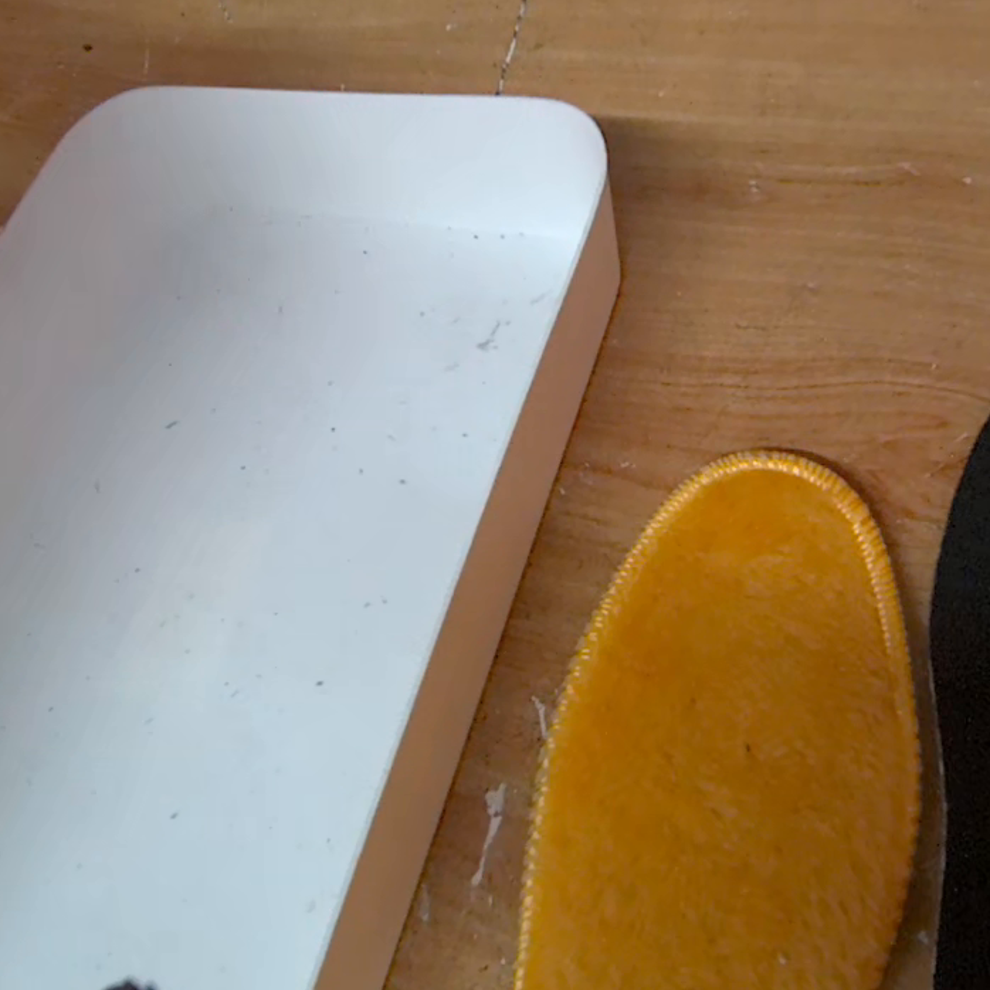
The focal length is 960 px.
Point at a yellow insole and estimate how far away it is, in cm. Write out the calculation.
Position in the image: (728, 797)
Edge pixels: (525, 889), (881, 975)
Span in pixels = √((881 - 525)² + (975 - 889)²) = 366 px
Real span ≈ 7.4 cm
Distance from the camera = focal length · real span / span in pixels = 960 · 7.4 / 366 = 19.4 cm
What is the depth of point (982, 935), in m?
0.18
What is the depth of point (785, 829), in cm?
19.9
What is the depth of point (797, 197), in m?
0.27
